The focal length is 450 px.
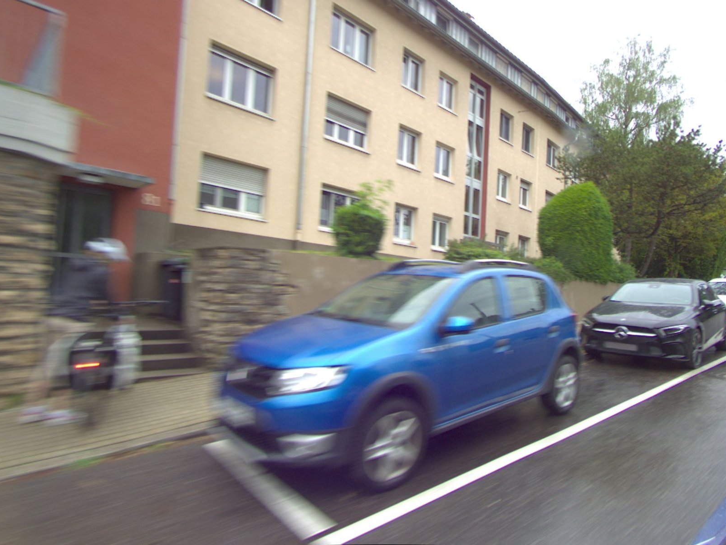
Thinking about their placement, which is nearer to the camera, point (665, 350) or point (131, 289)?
point (665, 350)

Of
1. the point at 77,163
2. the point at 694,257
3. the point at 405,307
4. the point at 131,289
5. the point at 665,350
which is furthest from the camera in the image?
the point at 694,257

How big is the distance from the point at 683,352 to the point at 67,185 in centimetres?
1077

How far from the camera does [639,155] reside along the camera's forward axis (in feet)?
48.8

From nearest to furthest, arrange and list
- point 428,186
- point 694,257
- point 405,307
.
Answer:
point 405,307
point 428,186
point 694,257

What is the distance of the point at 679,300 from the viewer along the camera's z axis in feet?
25.3

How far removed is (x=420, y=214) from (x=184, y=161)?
8691 mm

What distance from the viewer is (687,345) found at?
6.75 meters

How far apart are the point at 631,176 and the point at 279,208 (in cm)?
1158

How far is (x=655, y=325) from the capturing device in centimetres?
689

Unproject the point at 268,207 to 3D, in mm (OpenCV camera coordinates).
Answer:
(-2598, -1722, 12594)

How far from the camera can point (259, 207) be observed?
1276 cm

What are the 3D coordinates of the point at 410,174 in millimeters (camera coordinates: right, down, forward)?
(1765, -3476, 16490)

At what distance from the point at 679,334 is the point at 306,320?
20.1ft

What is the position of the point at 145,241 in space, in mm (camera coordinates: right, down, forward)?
(-4269, -579, 9096)

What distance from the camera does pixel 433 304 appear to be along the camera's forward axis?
3.65 m

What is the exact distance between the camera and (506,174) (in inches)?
851

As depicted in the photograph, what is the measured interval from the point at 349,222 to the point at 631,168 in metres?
11.2

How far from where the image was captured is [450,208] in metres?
18.1

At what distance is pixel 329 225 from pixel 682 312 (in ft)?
19.3

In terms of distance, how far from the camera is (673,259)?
19418 mm

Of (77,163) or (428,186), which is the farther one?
(428,186)

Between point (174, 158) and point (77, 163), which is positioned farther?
point (174, 158)
